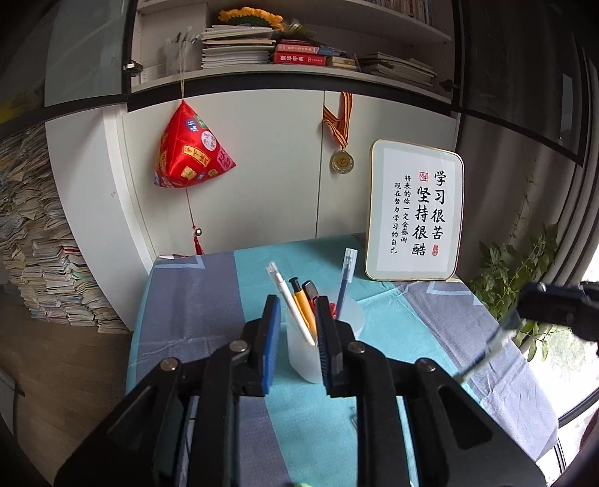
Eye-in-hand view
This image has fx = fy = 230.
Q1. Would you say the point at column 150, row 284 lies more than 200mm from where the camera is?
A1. Yes.

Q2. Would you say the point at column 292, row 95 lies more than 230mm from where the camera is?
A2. Yes.

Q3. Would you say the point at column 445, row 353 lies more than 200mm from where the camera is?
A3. Yes.

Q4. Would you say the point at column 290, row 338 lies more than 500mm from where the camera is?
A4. No.

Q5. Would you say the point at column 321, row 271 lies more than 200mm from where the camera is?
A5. Yes.

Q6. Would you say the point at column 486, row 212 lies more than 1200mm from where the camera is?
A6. No.

